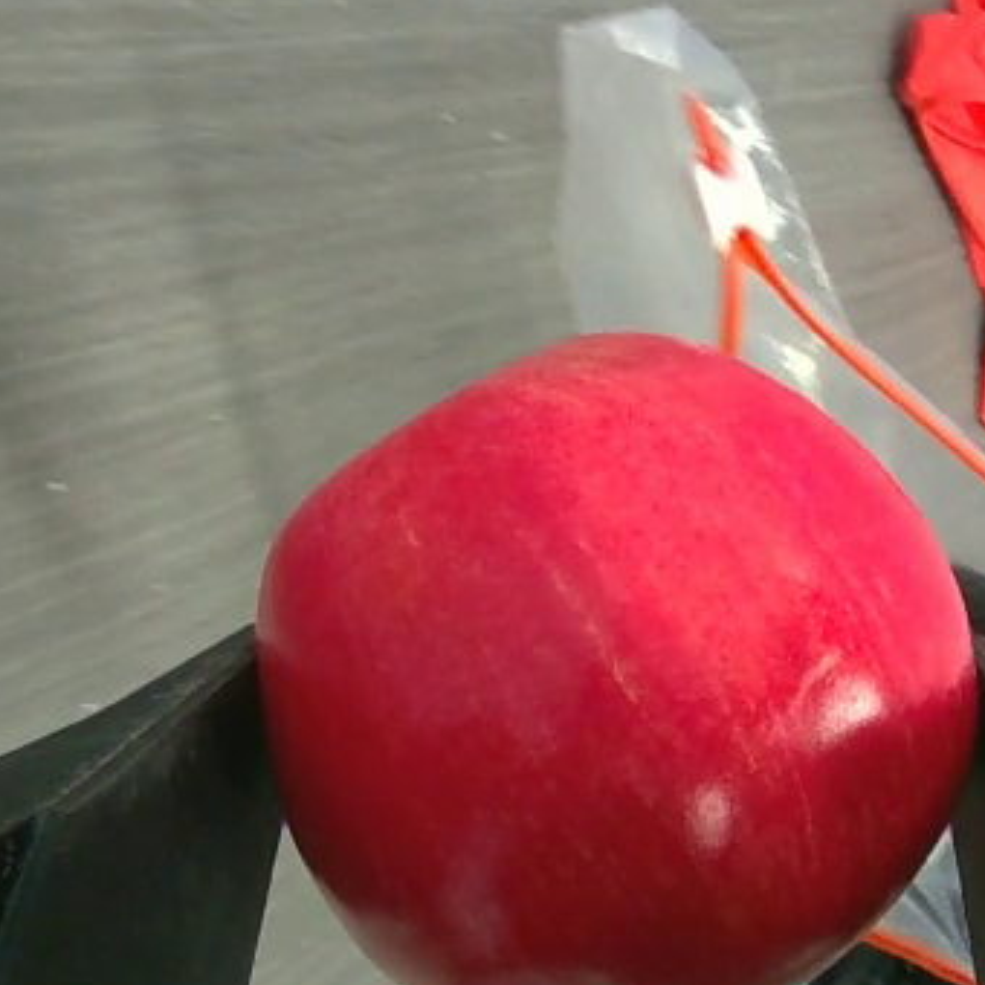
Query: width of the red fruit (mm)?
Result: 71 mm
Query: please estimate depth for the red fruit
Measure in mm.
Result: 98 mm
